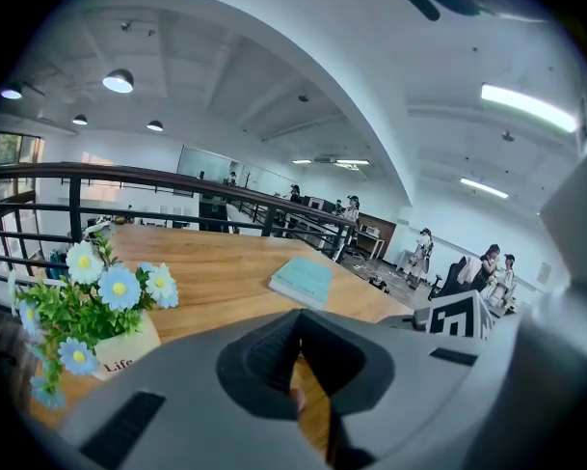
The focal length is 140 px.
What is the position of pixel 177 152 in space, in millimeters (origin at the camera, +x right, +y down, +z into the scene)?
(-4071, -2888, 3968)

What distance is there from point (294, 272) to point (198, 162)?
6.076 meters

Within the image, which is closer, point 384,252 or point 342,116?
point 342,116

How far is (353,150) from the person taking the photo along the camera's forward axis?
393.4cm

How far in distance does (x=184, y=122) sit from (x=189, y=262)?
19.581 feet

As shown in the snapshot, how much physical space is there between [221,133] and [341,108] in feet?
16.598

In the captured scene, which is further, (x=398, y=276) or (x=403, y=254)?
(x=403, y=254)

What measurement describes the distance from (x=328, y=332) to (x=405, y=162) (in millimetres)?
3486

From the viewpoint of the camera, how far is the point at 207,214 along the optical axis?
4116mm

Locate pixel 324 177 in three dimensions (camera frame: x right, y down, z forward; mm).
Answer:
(1193, -2263, 5389)

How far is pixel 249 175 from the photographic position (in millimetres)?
5253

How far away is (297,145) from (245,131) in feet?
6.857

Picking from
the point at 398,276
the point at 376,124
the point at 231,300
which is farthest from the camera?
the point at 398,276

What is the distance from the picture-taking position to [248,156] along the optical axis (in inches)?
206.18

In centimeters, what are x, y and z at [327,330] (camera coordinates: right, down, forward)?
(1.9, 5.6, 7.4)

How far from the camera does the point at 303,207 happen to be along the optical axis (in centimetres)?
125.5

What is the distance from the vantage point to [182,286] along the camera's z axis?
0.942 feet

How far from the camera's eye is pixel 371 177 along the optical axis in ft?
14.612

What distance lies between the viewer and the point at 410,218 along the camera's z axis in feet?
12.281

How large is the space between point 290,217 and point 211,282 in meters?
3.008

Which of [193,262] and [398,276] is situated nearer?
[193,262]

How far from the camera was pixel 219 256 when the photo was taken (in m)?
0.479

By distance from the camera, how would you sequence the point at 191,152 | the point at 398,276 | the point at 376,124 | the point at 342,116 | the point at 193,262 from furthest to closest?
the point at 191,152, the point at 398,276, the point at 342,116, the point at 376,124, the point at 193,262
